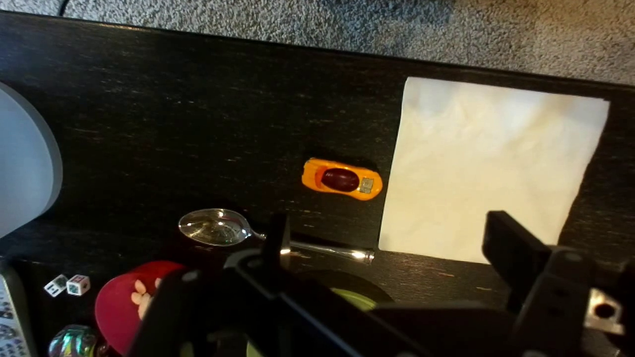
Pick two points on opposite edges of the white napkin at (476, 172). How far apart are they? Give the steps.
Actual size ≈ 16.4 cm
Endpoints: (393, 161), (579, 186)
Size in the image = sqrt((579 - 393)^2 + (186 - 161)^2) = 188 px
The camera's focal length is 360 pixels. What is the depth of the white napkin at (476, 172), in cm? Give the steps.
Depth = focal length * actual size / size in the image = 360 * 16.4 / 188 = 31.4 cm
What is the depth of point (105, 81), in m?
0.342
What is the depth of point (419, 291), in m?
0.377
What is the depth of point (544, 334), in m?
0.075
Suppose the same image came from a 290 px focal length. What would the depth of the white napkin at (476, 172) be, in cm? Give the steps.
Depth = focal length * actual size / size in the image = 290 * 16.4 / 188 = 25.3 cm
